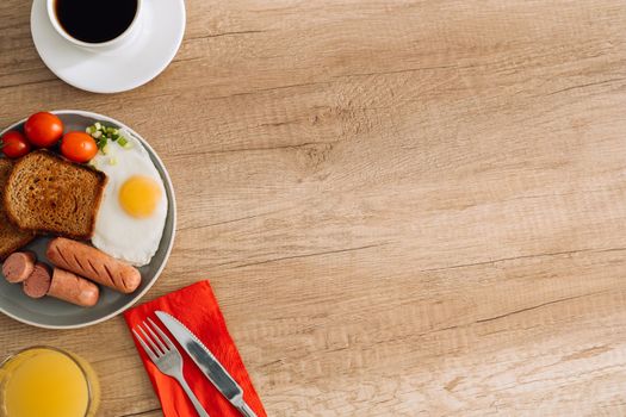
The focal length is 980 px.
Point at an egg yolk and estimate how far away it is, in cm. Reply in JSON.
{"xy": [140, 195], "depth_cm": 107.0}
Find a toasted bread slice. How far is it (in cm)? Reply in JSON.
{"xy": [54, 195], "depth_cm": 107.9}
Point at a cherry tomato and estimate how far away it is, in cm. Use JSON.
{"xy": [43, 129], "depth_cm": 106.0}
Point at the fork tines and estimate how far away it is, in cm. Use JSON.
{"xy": [153, 340], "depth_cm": 109.8}
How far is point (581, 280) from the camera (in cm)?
117.0
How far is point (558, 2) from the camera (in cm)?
118.9
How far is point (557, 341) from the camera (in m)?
1.160
